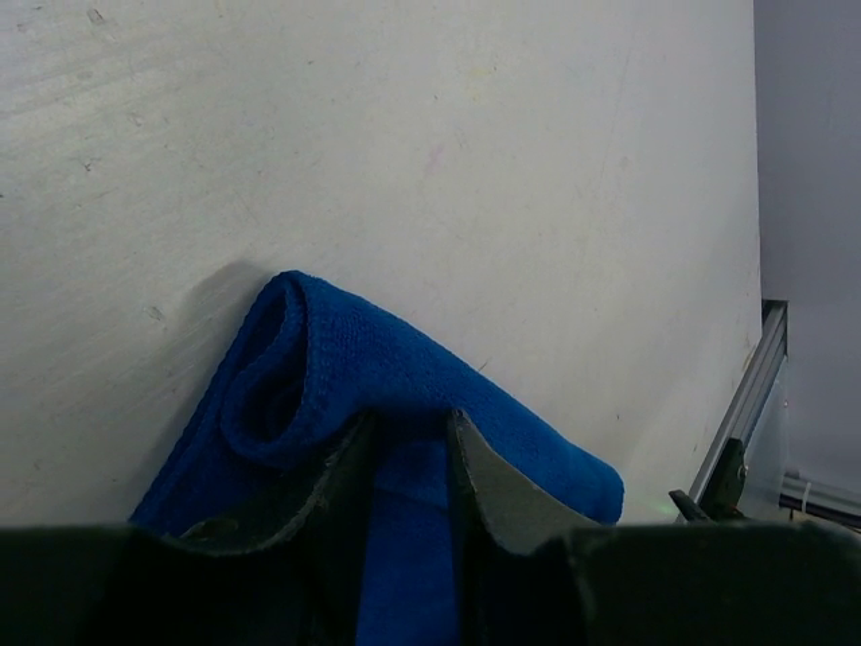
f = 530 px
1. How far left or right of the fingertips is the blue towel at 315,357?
Left 0.8 inches
